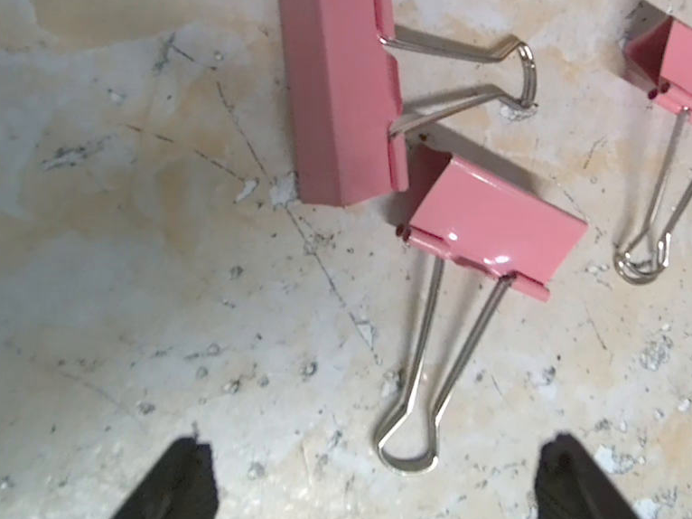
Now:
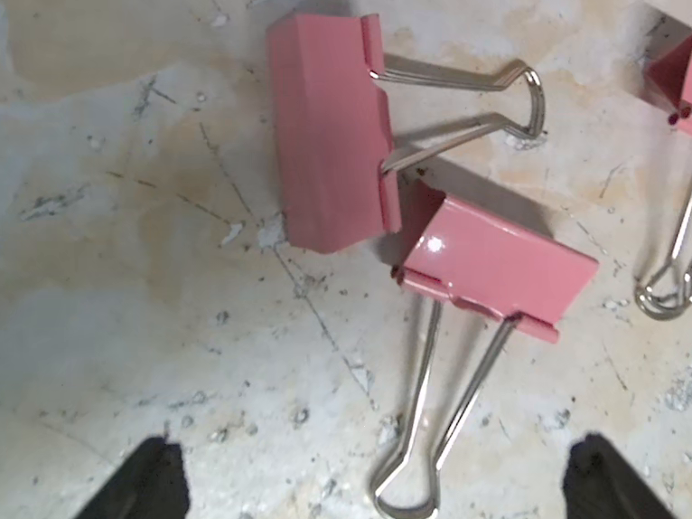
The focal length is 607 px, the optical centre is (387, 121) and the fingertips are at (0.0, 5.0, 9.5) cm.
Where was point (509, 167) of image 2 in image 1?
[502, 136]
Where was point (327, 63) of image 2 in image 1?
[343, 26]
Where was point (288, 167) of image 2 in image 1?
[301, 127]
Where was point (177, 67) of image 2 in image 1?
[195, 26]
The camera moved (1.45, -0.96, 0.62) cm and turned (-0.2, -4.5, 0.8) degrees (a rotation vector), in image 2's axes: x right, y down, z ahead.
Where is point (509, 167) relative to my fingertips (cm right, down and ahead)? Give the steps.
Same point in image 1: (502, 136)
Lens distortion: small
Without the rotation = (502, 136) rotated by (0.2, 4.5, -0.8) degrees = (552, 132)
Disparity in x = 552 - 509 = 43 px
Pixels from centre = 552 - 387 = 165 px
Depth = (focal length * move right - pixels from centre * move ahead) / disparity = (607 * 1.45 - 165 * 0.62) / 43 = (880.15 - 102.3) / 43 = 777.85 / 43 = 18.1 cm
Right of the camera = (x - centre x) * depth / focal length = (509 - 387) * 18.1 / 607 = 3.6 cm
Down from the camera = (y - centre y) * depth / focal length = (167 - 121) * 18.1 / 607 = 1.4 cm
Offset = (right, down, depth) - fingertips = (3.6, 1.4, 18.1) - (0.0, 5.0, 9.5) = (3.6, -3.6, 8.6) cm
If I closed now, would that point be between the fingertips? no
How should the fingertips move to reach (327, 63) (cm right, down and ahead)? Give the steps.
Same point in image 1: (343, 26)
Lens distortion: small
Without the rotation = (343, 26) rotated by (0.2, 4.5, -0.8) degrees = (389, 24)
Disparity in x = 389 - 327 = 62 px
Pixels from centre = 389 - 387 = 2 px
Depth = (focal length * move right - pixels from centre * move ahead) / disparity = (607 * 1.45 - 2 * 0.62) / 62 = (880.15 - 1.24) / 62 = 878.91 / 62 = 14.2 cm
Right of the camera = (x - centre x) * depth / focal length = (327 - 387) * 14.2 / 607 = -1.4 cm
Down from the camera = (y - centre y) * depth / focal length = (63 - 121) * 14.2 / 607 = -1.4 cm
Offset = (right, down, depth) - fingertips = (-1.4, -1.4, 14.2) - (0.0, 5.0, 9.5) = (-1.4, -6.4, 4.7) cm
If I closed now, would that point be between the fingertips? no
